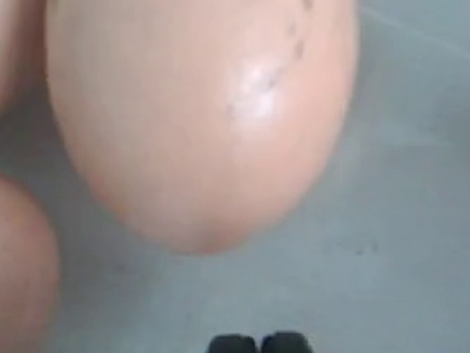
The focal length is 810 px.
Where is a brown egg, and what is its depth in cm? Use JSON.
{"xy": [204, 38], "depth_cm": 9.6}
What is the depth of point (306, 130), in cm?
10.3
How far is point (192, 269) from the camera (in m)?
0.143
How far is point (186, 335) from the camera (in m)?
0.143
